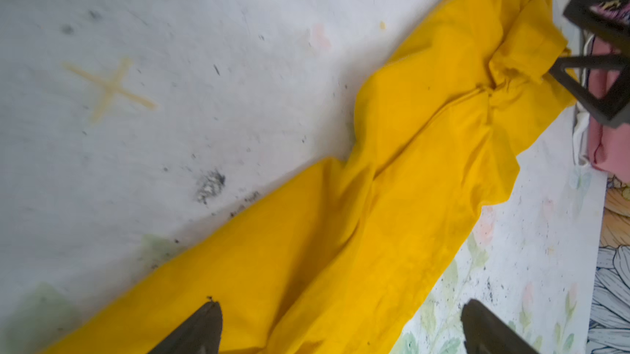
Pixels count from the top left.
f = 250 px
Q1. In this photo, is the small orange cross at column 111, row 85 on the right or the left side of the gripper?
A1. left

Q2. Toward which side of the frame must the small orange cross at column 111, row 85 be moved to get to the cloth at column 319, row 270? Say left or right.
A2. right

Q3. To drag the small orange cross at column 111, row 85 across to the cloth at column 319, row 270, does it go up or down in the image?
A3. down

